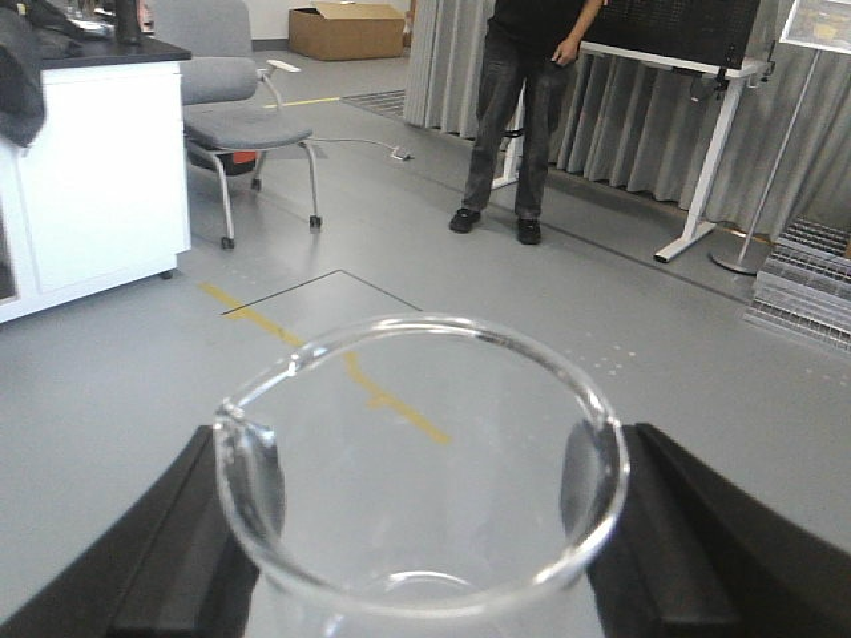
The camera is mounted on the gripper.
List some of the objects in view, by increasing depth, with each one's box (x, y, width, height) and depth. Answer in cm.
1. white cabinet: [0, 61, 190, 261]; 203.7 cm
2. metal sign stand: [710, 0, 141, 275]; 258.1 cm
3. metal step platform: [745, 219, 106, 136]; 262.0 cm
4. gray office chair: [148, 0, 174, 250]; 268.3 cm
5. white metal stand: [710, 49, 110, 226]; 304.2 cm
6. white metal stand: [493, 43, 274, 220]; 318.3 cm
7. gray curtain: [404, 0, 447, 237]; 363.8 cm

